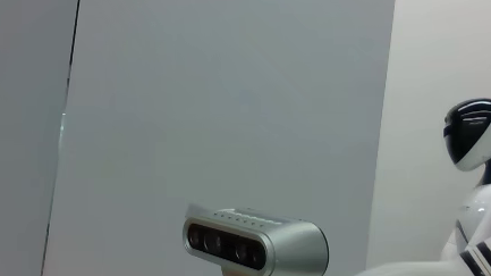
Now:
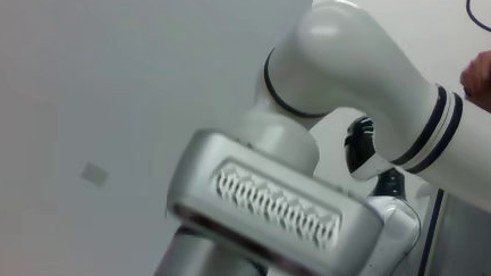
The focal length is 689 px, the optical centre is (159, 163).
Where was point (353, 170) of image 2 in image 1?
[457, 161]
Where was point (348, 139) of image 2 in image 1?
[447, 129]
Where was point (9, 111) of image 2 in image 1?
[109, 162]
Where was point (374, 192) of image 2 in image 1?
[483, 181]
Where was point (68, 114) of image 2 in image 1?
[165, 157]
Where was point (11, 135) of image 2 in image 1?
[114, 185]
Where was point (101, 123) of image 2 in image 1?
[197, 162]
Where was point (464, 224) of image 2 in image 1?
out of view
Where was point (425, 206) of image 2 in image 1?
out of view
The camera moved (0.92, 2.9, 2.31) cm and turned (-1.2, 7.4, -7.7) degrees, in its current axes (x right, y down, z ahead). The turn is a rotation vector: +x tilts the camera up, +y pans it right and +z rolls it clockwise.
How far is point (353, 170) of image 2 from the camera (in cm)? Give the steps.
Same point in image 1: (457, 161)
Lens distortion: small
With the camera's turn undone = (457, 161) rotated by (1.2, -7.4, 7.7) degrees = (355, 179)
Shift in y = 179 − 170 = 9 px, too small to triangulate
Estimated depth ≈ 217.1 cm
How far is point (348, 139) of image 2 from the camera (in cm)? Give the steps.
Same point in image 1: (447, 129)
Lens distortion: small
With the camera's turn undone = (447, 129) rotated by (1.2, -7.4, 7.7) degrees = (350, 148)
Shift in y = 148 − 139 = 9 px, too small to triangulate
Estimated depth ≈ 219.3 cm
